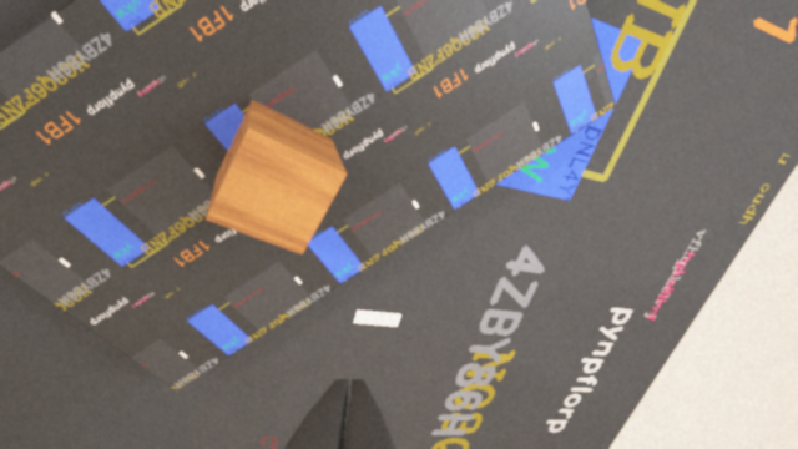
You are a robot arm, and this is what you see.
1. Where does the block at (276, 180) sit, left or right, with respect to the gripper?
left
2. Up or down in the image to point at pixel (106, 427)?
down
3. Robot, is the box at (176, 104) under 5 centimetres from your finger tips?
Nope
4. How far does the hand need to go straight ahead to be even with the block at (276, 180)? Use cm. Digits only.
2.1
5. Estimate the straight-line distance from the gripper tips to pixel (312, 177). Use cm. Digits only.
5.9
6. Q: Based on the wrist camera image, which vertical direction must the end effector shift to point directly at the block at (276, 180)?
up
